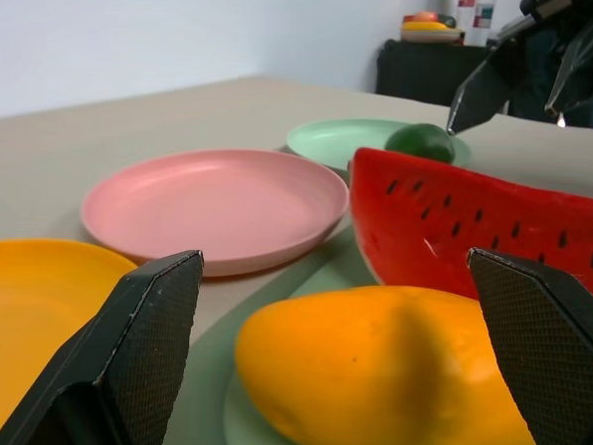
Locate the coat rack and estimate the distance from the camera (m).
not in view
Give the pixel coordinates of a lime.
(423, 141)
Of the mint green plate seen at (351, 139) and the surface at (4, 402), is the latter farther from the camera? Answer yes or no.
no
